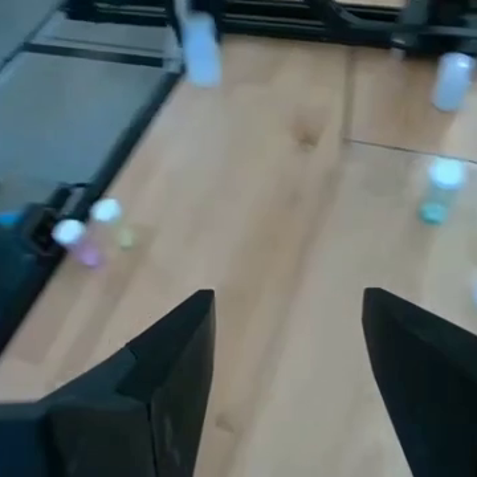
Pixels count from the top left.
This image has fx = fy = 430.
What distance separates the pink bottle from the camera?
The pink bottle sits 43.1 centimeters from the camera.

State the lateral offset of the pink bottle with respect to the gripper tips.
The left/right gap between the gripper fingers and the pink bottle measures 20.0 centimeters left.

